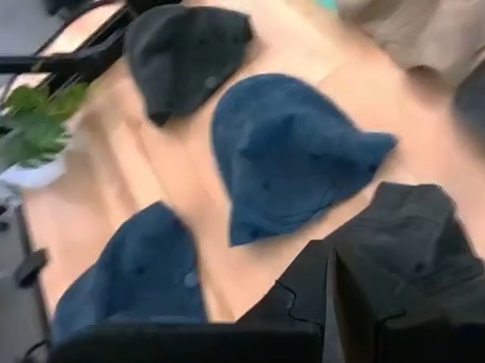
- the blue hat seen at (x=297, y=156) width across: 19 centimeters
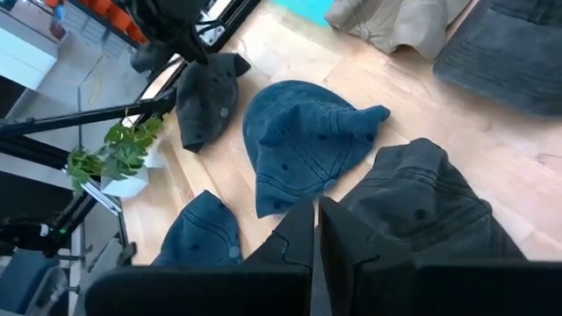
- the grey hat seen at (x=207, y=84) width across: 11 centimeters
